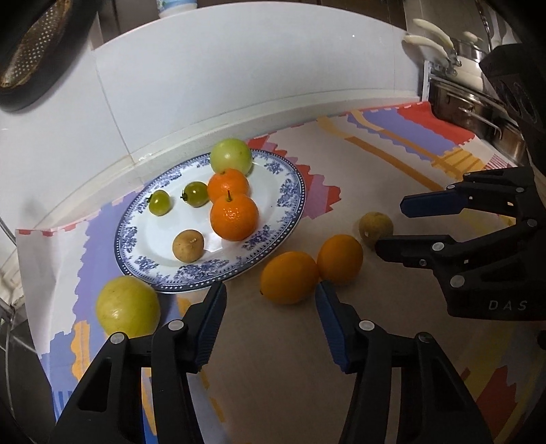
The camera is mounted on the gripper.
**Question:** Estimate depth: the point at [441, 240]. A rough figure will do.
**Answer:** around 0.08 metres

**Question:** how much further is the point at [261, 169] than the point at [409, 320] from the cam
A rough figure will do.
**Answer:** around 0.13 metres

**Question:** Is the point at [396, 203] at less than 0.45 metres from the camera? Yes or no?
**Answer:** yes

